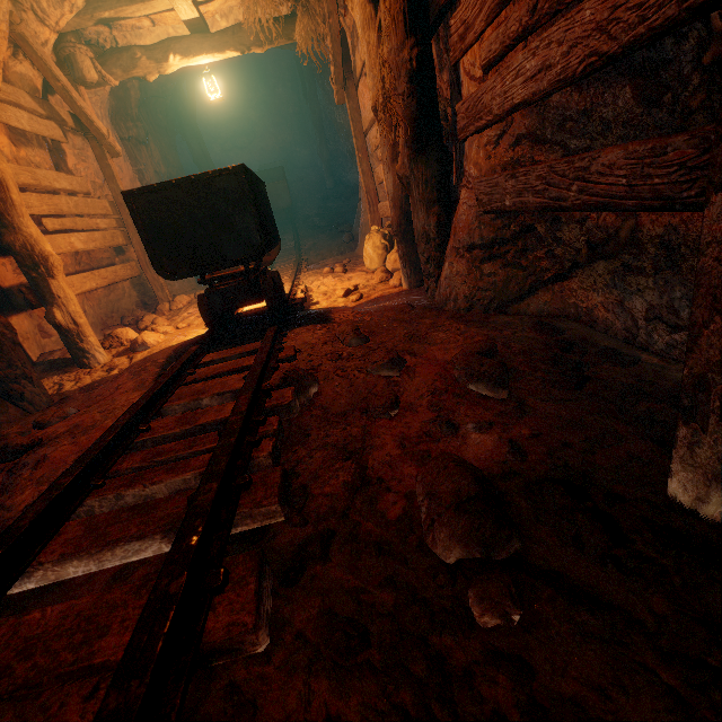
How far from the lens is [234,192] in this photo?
3068 mm

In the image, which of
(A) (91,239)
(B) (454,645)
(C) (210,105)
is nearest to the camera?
(B) (454,645)

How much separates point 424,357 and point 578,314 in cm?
108

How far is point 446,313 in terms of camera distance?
3.08 meters

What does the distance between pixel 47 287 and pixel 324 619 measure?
4742 mm

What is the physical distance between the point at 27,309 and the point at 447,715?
253 inches

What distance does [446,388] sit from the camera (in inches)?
84.0

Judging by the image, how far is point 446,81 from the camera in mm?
3242

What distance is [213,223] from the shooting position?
313cm

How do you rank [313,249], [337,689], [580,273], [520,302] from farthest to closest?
[313,249] > [520,302] > [580,273] > [337,689]

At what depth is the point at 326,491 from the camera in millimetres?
1614

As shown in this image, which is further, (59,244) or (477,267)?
(59,244)

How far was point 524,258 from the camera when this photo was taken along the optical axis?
2.59 meters

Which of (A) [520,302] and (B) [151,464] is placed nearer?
(B) [151,464]

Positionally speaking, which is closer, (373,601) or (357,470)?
(373,601)

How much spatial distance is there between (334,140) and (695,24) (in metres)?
14.3

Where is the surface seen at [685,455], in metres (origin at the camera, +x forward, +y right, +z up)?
(1.09, 0.98, -0.29)

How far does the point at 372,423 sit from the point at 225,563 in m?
1.07

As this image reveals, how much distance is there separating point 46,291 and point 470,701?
5154 millimetres

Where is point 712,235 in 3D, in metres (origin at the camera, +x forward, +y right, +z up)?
(0.88, 0.86, 0.31)

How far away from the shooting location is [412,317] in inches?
125

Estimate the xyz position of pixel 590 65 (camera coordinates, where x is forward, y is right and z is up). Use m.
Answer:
(1.46, 0.93, 1.19)

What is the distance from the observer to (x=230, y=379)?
2.51 m
